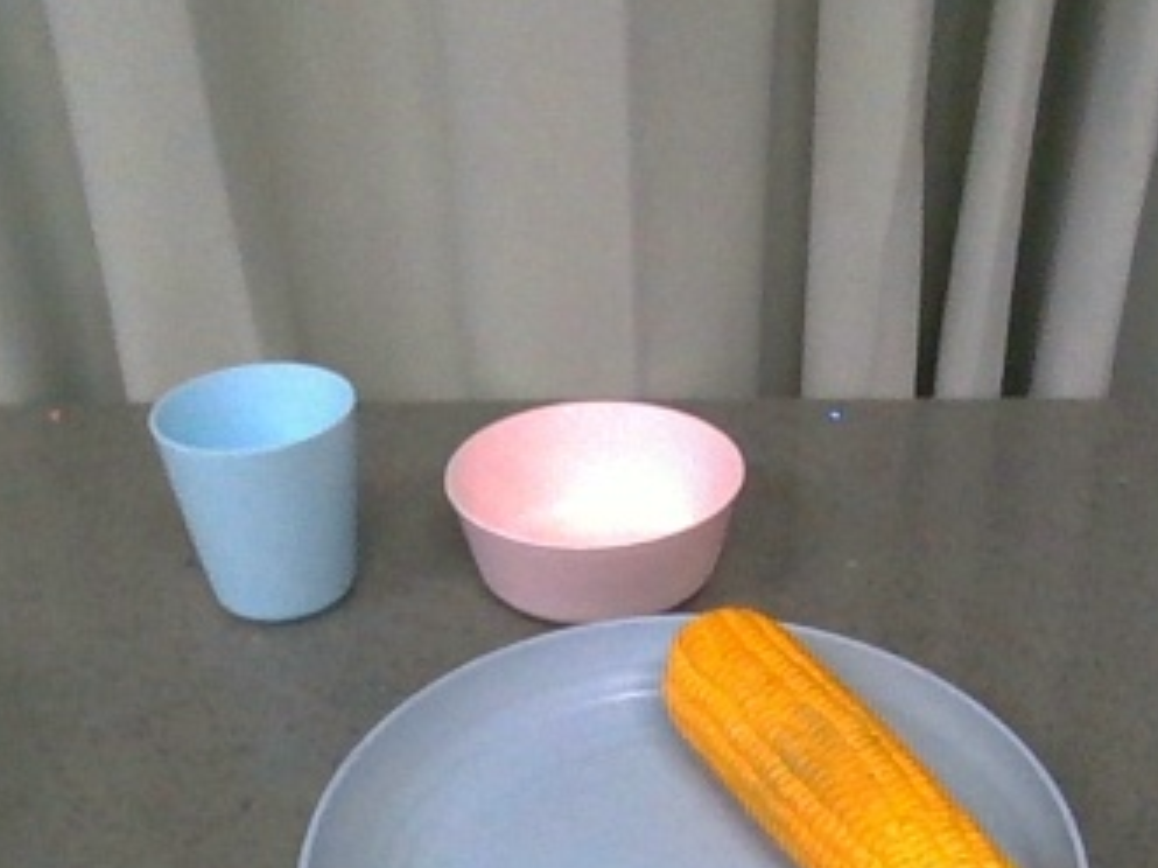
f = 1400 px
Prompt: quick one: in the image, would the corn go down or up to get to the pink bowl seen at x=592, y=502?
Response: up

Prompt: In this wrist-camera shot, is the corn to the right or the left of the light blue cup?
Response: right

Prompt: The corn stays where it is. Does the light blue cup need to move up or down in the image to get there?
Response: down

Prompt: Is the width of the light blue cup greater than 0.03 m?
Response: Yes.

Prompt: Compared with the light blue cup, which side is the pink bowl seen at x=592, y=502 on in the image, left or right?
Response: right

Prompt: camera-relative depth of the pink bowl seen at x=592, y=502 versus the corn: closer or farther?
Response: farther

